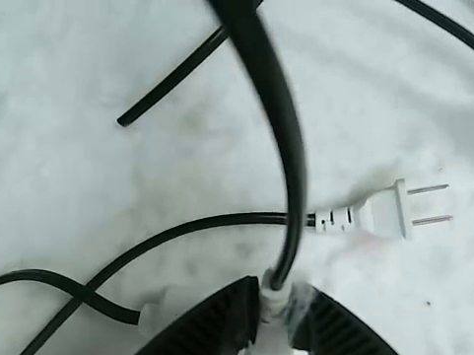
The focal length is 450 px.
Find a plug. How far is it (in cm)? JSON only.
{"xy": [382, 214], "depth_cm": 18.0}
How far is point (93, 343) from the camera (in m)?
0.17
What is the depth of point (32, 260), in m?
0.18
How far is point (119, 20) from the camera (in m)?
0.21
